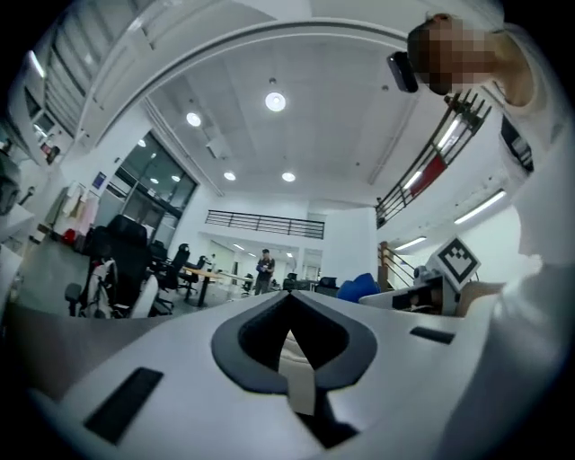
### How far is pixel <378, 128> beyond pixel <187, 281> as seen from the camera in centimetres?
80 cm more distance.

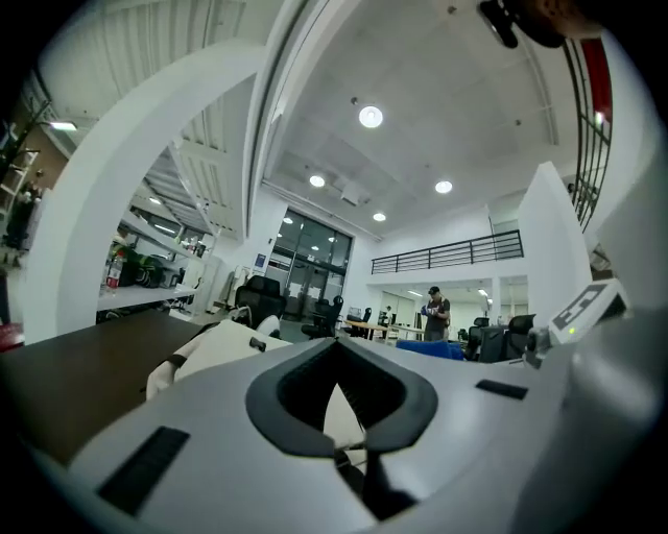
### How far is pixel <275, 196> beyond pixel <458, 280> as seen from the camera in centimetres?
174 cm more distance.

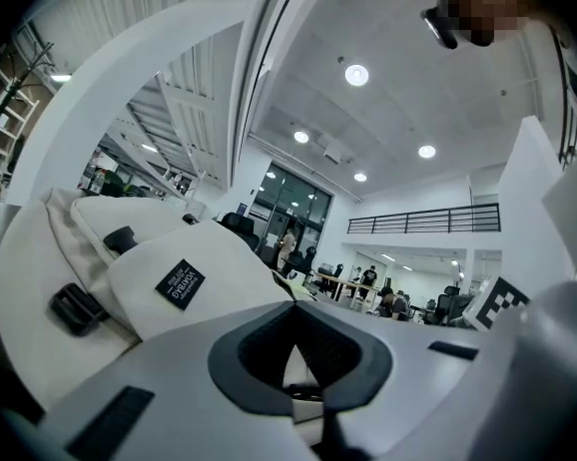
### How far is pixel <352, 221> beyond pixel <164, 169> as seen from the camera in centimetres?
271 cm more distance.

